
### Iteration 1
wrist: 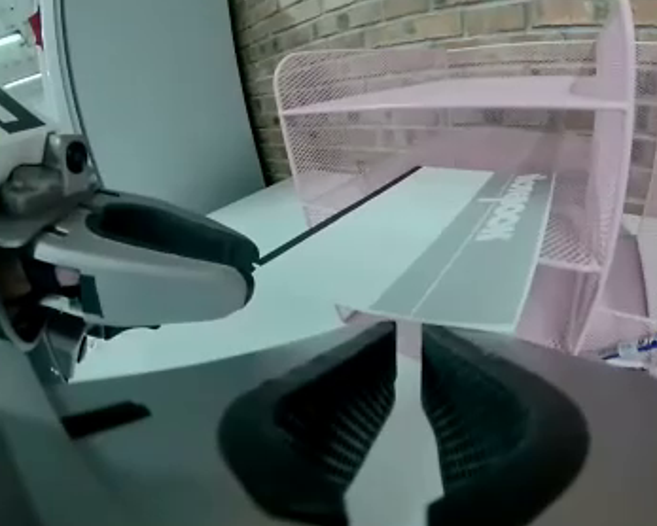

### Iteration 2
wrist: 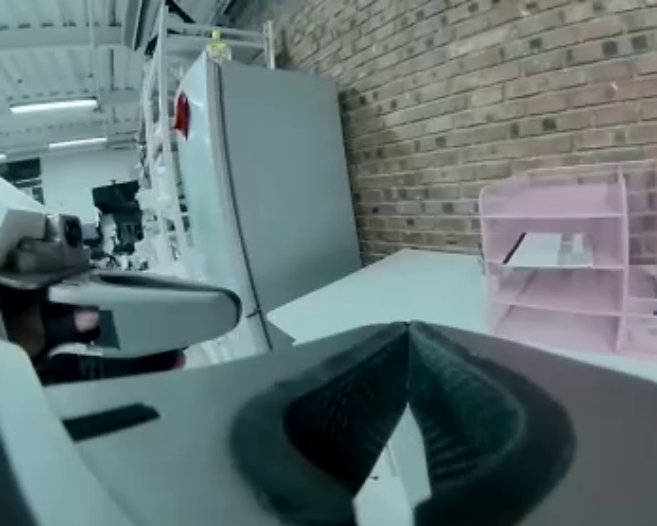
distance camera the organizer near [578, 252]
13.8 in
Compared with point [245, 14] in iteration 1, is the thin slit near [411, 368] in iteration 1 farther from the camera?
Nope
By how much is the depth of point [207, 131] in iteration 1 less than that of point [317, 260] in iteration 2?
12.0 in
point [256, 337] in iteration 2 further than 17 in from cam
Yep
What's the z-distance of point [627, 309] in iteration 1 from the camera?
8.3 in
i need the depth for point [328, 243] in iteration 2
45.1 in
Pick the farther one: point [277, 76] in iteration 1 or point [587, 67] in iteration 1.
Point [587, 67] in iteration 1
